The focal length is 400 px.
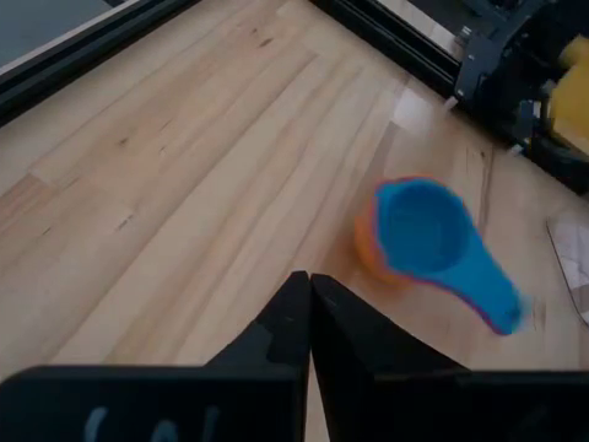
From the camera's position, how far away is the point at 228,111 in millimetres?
365

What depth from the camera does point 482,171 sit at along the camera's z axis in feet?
1.612

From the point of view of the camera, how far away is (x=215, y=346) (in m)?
0.257

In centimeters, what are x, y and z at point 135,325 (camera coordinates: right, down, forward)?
(-9.9, 6.5, 24.2)

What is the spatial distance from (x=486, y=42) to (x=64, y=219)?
2.115 ft

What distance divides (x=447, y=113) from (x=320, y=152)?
23.3 centimetres

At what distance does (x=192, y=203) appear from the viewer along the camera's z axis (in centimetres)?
30.2

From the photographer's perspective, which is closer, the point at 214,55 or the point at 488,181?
the point at 214,55

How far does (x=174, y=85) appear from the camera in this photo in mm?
354

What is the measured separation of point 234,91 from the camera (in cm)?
38.2

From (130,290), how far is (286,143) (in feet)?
0.650

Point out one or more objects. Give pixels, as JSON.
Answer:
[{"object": "orange plastic cup", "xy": [373, 251]}, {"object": "light blue plastic measuring cup", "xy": [435, 240]}]

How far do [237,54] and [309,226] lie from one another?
204mm

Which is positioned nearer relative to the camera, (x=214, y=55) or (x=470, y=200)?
(x=214, y=55)

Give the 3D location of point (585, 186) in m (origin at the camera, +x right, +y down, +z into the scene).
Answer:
(0.396, -0.047, 0.551)

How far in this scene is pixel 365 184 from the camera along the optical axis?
0.394m

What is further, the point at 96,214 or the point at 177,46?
the point at 177,46

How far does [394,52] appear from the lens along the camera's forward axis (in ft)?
1.745
